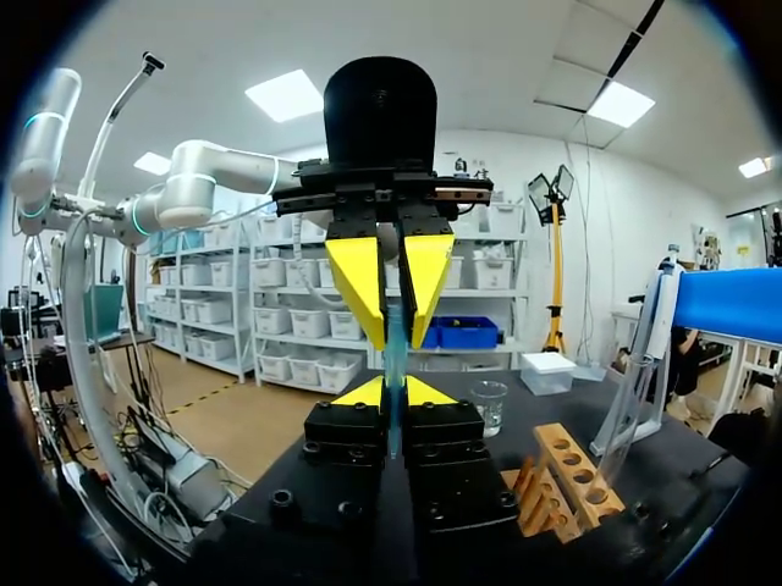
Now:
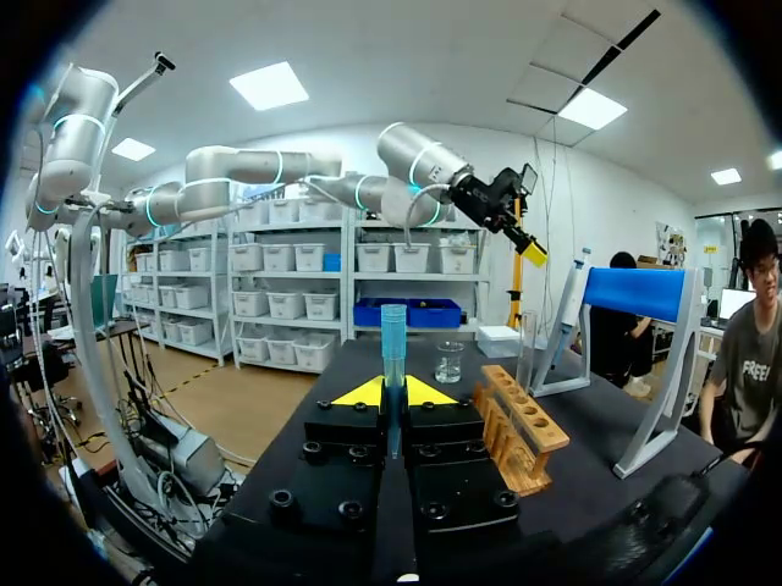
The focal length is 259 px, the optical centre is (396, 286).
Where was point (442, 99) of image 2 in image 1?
[468, 102]
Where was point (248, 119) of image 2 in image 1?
[269, 131]
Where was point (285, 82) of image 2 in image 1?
[301, 90]
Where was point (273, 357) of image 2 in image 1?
[295, 376]
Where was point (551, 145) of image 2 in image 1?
[583, 148]
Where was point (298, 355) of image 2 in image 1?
[322, 376]
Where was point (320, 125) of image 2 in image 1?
hidden
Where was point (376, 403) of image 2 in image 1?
on the gripper
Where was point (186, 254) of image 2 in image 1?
[208, 268]
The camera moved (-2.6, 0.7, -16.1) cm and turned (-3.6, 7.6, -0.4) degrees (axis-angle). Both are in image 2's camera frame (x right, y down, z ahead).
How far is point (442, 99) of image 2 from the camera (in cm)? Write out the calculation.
Same point in image 1: (468, 102)
Lens distortion: too large to triangulate
Estimated depth ≈ 197.0 cm
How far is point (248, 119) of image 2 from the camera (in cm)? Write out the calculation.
Same point in image 1: (269, 131)
Lens distortion: too large to triangulate
Estimated depth ≈ 205.1 cm
